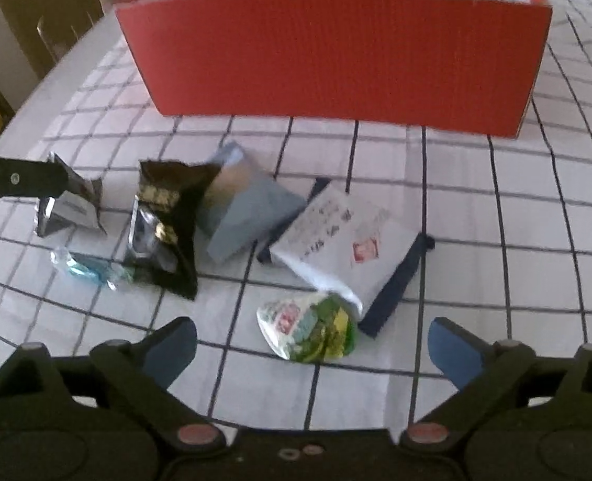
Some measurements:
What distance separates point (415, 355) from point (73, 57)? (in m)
Approximately 0.538 metres

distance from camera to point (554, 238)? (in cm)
Approximately 19.5 centimetres

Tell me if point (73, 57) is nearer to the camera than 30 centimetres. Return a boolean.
False

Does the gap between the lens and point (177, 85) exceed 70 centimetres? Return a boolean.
False

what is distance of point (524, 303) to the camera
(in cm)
Approximately 17.9 centimetres

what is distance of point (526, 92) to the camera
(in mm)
Approximately 201 millimetres

